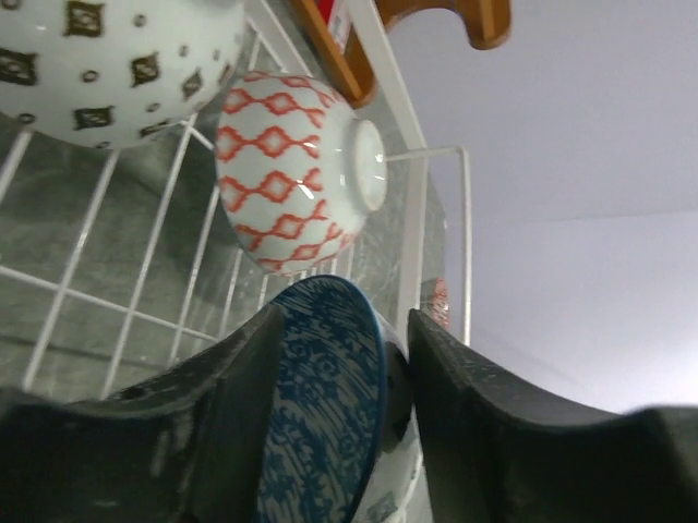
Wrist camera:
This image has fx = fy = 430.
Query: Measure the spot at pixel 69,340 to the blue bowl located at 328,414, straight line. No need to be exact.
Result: 5 in
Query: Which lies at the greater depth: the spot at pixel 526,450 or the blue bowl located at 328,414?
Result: the blue bowl located at 328,414
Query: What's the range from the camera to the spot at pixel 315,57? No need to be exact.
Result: 16 in
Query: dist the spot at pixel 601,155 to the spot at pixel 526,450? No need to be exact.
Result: 34 in
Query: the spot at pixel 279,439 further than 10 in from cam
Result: nope
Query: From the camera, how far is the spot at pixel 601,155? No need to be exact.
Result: 30 in
